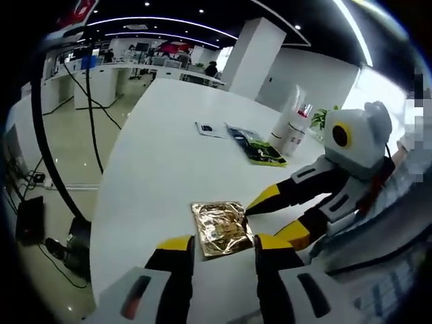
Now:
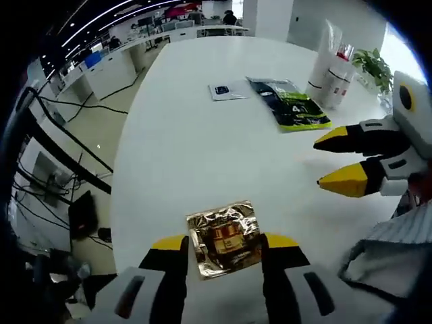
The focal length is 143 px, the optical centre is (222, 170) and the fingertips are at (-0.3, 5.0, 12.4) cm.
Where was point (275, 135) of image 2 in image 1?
[245, 166]
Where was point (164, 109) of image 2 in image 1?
[156, 131]
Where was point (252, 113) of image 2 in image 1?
[228, 149]
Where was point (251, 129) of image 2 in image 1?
[229, 161]
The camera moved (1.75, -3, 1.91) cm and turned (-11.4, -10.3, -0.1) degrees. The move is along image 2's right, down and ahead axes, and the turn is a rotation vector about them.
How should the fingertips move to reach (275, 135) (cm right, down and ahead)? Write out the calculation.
Same point in image 1: (245, 166)
Lens distortion: too large to triangulate
Estimated depth ≈ 23.6 cm
Right of the camera ≈ 9.4 cm
Down from the camera ≈ -6.2 cm
Offset = (right, down, depth) - fingertips = (9.4, -6.2, 23.6) - (-0.3, 5.0, 12.4) = (9.7, -11.2, 11.2) cm
Between the fingers? no
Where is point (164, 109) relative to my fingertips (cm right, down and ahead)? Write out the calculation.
Same point in image 1: (156, 131)
Lens distortion: too large to triangulate
Estimated depth ≈ 24.5 cm
Right of the camera ≈ -11.3 cm
Down from the camera ≈ -12.1 cm
Offset = (right, down, depth) - fingertips = (-11.3, -12.1, 24.5) - (-0.3, 5.0, 12.4) = (-11.0, -17.1, 12.1) cm
Between the fingers? no
